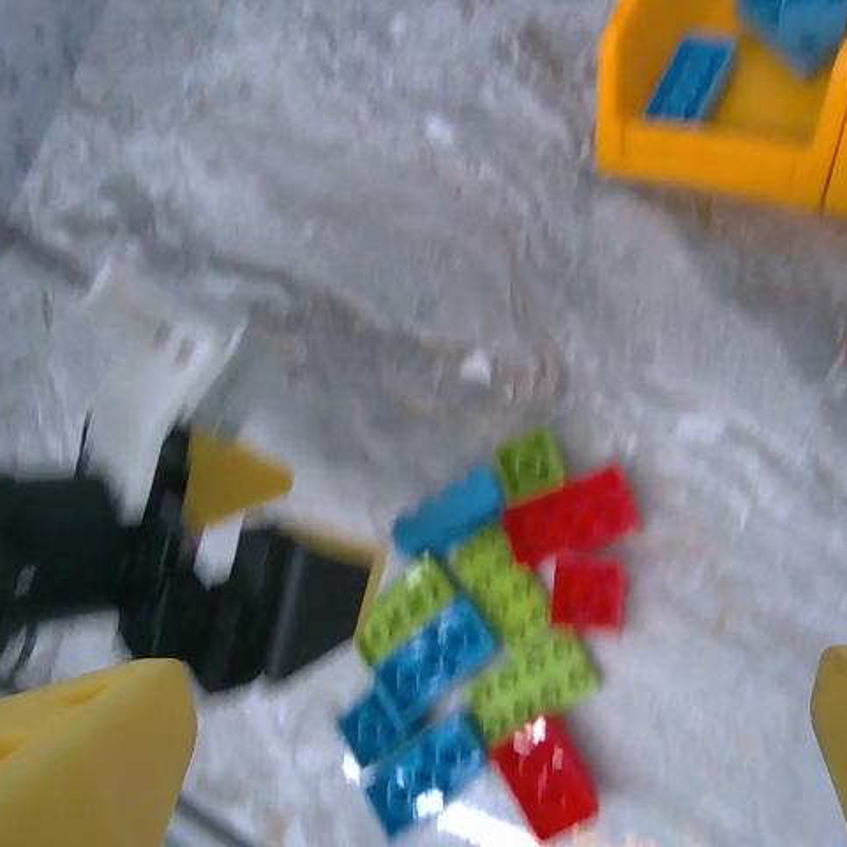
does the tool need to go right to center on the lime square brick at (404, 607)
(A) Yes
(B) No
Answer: B
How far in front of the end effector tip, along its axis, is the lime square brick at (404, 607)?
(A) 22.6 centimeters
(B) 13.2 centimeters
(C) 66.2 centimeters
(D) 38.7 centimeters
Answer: A
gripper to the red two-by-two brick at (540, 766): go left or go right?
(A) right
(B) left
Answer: A
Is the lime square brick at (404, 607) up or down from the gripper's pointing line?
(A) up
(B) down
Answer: B
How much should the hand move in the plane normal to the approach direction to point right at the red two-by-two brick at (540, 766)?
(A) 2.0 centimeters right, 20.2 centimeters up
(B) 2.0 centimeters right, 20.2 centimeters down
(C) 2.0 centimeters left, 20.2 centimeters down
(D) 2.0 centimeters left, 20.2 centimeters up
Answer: B
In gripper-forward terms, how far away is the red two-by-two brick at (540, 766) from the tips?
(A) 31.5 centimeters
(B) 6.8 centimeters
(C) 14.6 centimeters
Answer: C
